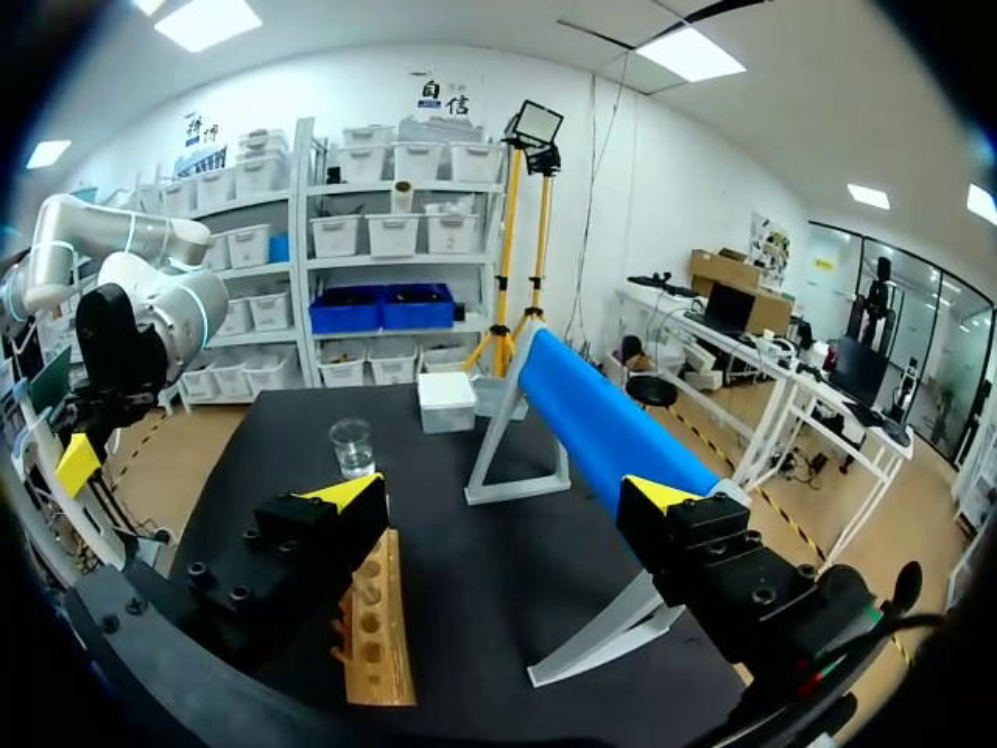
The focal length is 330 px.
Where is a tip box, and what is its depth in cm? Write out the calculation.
Position in the image: (447, 399)
Edge pixels: (419, 404), (478, 399)
Size in pixels = √((478 − 419)² + (404 − 399)²) = 59 px
Real size ≈ 11.0 cm
Depth = focal length × real size ÷ size in pixels = 330 × 11.0 ÷ 59 = 61.5 cm
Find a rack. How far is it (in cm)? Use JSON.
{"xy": [376, 625], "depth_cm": 20.7}
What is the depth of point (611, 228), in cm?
248.3
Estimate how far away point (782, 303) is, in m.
2.34
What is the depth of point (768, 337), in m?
1.40
